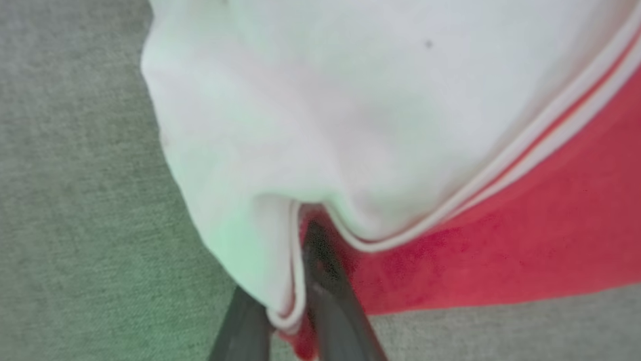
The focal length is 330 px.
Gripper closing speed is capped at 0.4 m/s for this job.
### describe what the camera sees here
A close, blurry view of red and white fabric on a grey-green textured surface, with dark gripper tips at the bottom edge.

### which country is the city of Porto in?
Portugal

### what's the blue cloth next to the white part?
It's red, not blue.

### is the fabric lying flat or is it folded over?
It's folded over on itself and bunched near the gripper.

### For this image, determine the depth of point 139,262. Measure in m. Reply in plain English.
Somewhere near 0.089 m.

### Find the depth of the point near 539,235. Measure in m. Reply in plain English.
0.094 m or so.

### What distance is there between the point near 539,235 and point 571,191 in m? Reply in plain English.
0.014 m or so.

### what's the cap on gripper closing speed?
The gripper closing speed is capped at 0.4 m/s.

